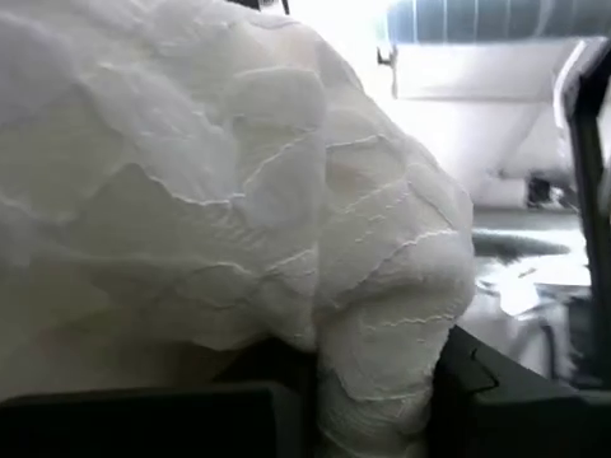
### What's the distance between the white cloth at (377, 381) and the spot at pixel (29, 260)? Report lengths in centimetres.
Between the white cloth at (377, 381) and the spot at pixel (29, 260), the distance is 5.8 centimetres.

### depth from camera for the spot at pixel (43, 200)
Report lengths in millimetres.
The spot at pixel (43, 200) sits 65 millimetres from the camera.

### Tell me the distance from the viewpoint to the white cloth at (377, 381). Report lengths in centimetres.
The white cloth at (377, 381) is at a depth of 6.5 centimetres.

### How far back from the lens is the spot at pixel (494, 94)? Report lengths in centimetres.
The camera is separated from the spot at pixel (494, 94) by 288.3 centimetres.

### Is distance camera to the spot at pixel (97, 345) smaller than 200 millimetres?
Yes.

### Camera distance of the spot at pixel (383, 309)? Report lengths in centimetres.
The spot at pixel (383, 309) lies at roughly 6.7 centimetres from the camera.

